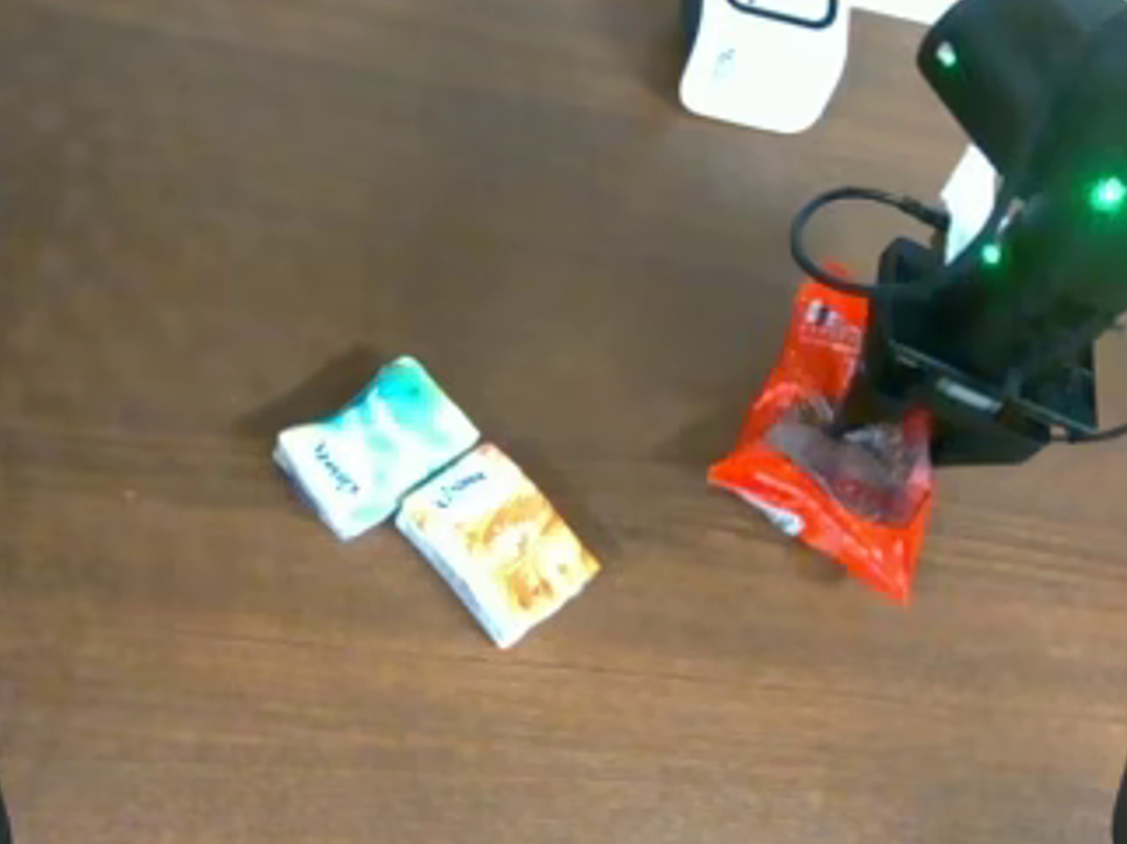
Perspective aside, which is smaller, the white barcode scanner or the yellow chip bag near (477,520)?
The yellow chip bag.
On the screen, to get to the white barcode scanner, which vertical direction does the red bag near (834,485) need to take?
Up.
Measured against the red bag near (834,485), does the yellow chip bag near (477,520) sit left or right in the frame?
Left.
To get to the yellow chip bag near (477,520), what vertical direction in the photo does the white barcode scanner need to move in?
Down.
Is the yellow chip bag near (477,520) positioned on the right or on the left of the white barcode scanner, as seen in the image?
Left.
